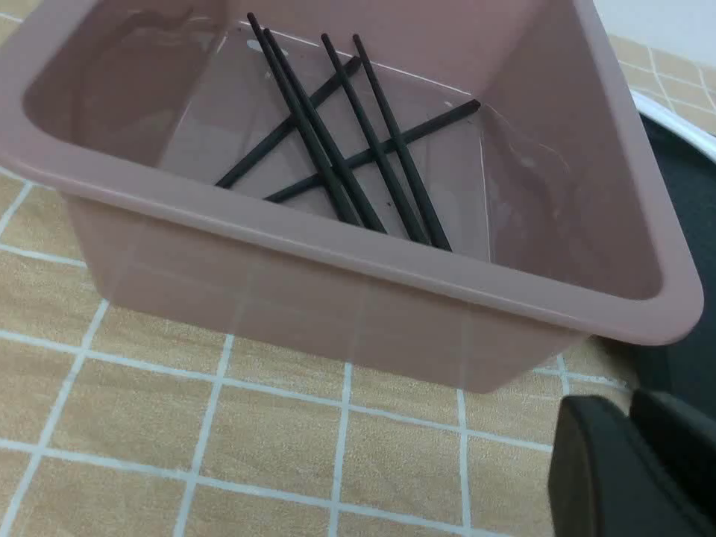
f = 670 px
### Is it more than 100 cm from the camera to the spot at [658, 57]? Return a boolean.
false

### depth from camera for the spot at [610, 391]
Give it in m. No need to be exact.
0.30

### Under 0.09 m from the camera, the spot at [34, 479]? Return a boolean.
false

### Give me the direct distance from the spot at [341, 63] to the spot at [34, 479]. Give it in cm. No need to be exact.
29

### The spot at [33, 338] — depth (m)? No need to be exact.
0.23

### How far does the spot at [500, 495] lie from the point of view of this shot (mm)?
248

